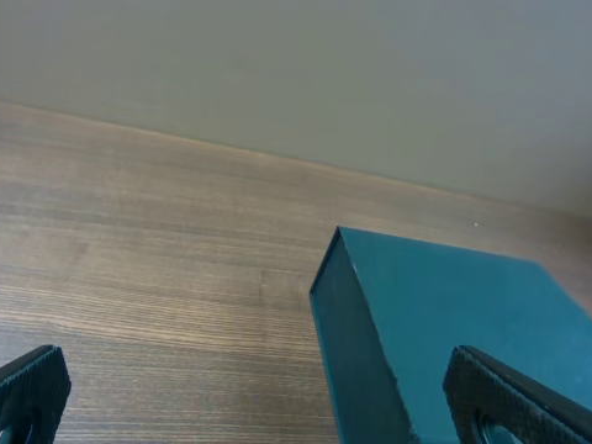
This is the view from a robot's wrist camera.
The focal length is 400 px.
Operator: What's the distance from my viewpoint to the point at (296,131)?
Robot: Looks like 24.5 in.
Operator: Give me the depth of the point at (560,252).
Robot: The point at (560,252) sits about 25.3 in away.
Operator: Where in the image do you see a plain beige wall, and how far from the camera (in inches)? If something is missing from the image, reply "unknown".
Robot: (359,74), 23.1 in
